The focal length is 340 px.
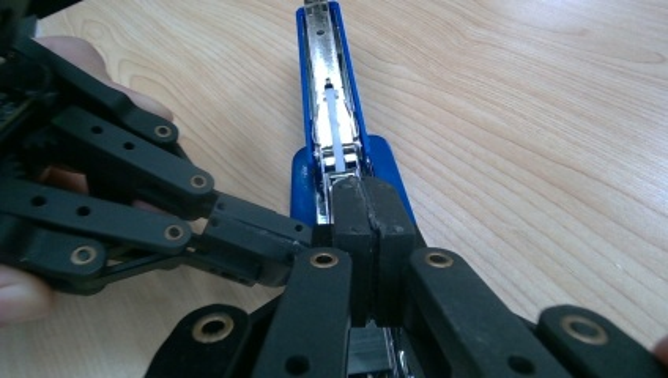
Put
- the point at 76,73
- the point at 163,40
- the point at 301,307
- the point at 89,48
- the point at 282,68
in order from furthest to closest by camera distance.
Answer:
1. the point at 163,40
2. the point at 282,68
3. the point at 89,48
4. the point at 76,73
5. the point at 301,307

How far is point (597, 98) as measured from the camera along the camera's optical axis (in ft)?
0.574

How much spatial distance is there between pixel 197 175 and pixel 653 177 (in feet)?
0.606

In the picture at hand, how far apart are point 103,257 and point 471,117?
0.171m

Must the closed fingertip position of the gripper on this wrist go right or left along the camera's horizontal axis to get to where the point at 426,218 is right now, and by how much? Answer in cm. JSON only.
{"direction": "right", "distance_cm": 3.2}

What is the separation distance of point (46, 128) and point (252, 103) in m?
0.122

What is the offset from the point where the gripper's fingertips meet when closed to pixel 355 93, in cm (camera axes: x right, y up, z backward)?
(0.1, 4.8, -3.9)

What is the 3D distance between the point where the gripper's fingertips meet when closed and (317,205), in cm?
2.3

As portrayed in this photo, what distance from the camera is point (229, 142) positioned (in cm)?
19.6

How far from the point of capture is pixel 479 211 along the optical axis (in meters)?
0.149

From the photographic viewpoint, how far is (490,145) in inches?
6.61

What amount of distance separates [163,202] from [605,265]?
163 millimetres

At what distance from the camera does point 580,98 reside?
17.7 centimetres

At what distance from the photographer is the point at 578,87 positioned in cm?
18.1

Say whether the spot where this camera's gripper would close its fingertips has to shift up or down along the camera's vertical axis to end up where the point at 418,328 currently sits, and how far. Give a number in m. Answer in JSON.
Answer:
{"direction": "down", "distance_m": 0.022}

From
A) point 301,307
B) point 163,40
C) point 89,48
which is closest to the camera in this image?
point 301,307

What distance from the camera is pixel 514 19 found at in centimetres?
22.3

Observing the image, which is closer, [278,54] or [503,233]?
[503,233]

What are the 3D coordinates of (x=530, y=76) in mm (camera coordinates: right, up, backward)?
(111, 63, -191)

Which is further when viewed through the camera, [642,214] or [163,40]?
[163,40]

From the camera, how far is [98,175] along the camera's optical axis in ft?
0.367

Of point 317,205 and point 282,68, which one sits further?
point 282,68

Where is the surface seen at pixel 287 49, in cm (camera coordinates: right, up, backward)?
(-3.2, 9.8, -24.0)

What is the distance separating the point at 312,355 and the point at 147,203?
0.307ft

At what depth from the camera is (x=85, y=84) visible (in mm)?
105

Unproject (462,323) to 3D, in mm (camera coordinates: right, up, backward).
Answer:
(20, -21, -54)

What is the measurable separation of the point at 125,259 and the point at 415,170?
12.4cm
